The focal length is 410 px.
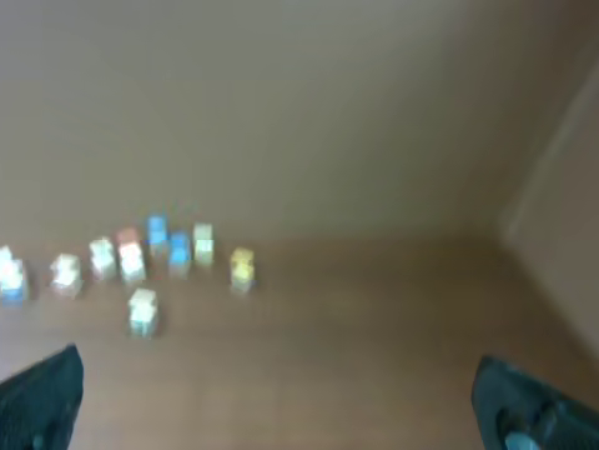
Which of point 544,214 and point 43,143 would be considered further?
point 544,214

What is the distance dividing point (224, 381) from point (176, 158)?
0.346m

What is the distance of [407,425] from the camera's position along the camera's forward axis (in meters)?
0.512

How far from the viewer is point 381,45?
0.573 m

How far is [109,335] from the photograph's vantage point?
556 mm

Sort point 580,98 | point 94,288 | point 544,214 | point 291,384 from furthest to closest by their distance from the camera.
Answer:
point 544,214
point 580,98
point 94,288
point 291,384

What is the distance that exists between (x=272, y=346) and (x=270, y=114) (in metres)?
0.344

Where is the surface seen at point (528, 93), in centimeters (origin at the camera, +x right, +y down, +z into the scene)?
(36.4, -21.0, 65.9)

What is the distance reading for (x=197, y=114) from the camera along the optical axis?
0.598 meters

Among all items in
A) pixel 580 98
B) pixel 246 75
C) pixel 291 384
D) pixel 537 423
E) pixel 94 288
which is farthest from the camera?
pixel 580 98

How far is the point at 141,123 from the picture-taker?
59.3 cm

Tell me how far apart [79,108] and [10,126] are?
10.8 cm

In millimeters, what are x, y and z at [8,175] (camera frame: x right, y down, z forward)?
(-462, -78, 613)

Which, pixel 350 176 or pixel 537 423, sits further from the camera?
pixel 350 176

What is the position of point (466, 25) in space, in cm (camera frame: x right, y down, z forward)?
(23.2, -27.8, 57.3)

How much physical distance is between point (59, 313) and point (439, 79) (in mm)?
665

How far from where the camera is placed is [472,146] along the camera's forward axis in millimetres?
709

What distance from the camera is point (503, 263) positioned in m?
0.780

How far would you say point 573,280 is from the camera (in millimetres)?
680

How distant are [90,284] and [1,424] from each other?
0.625m

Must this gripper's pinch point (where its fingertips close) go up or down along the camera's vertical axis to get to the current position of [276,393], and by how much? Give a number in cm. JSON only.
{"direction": "down", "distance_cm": 18.3}

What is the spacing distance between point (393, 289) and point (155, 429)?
420mm

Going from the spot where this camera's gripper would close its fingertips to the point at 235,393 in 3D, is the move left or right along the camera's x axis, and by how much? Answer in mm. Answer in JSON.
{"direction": "left", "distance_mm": 78}

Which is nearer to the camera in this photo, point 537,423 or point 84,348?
point 537,423

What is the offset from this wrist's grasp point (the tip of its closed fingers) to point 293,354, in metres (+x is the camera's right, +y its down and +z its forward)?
(-0.003, 0.147, 0.476)

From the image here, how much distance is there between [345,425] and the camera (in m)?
0.503

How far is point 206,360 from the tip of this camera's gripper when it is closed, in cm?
49.1
